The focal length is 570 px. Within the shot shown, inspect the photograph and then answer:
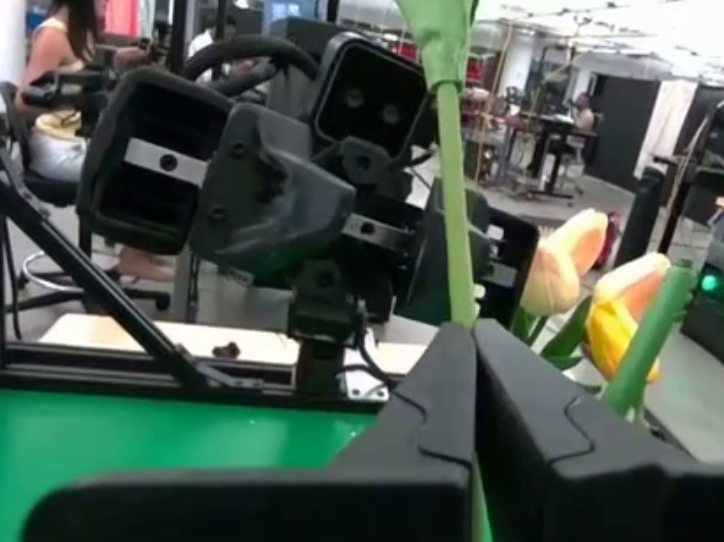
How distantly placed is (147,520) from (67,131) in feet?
7.064

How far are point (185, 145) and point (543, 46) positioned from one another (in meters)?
5.674

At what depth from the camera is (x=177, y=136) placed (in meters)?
0.213

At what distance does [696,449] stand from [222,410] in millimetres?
2213

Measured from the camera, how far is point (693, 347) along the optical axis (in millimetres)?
3176

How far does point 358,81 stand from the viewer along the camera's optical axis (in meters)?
0.245

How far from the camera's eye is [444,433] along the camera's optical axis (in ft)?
0.215

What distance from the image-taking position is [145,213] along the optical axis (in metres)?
0.214

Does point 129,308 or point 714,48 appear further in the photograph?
point 714,48

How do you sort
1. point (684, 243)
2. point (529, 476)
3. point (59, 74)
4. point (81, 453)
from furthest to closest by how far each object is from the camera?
point (684, 243), point (59, 74), point (81, 453), point (529, 476)

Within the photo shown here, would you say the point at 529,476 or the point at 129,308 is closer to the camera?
the point at 529,476

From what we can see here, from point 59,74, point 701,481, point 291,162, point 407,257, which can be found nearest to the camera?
point 701,481

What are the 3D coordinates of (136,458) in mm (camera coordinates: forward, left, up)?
(575, 218, -182)

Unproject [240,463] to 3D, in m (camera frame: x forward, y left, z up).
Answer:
(0.588, 0.121, -0.193)

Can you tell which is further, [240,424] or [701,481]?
[240,424]

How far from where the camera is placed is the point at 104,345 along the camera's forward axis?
0.743m

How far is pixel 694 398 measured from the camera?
8.495ft

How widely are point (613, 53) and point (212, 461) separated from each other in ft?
18.088

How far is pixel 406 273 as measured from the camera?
238 mm

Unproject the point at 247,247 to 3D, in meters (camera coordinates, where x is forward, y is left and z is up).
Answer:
(0.200, 0.039, 0.008)

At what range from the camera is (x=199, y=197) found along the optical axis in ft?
0.674

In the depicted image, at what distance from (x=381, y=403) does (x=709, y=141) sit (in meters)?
3.609

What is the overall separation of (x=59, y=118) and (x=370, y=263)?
197.8 cm
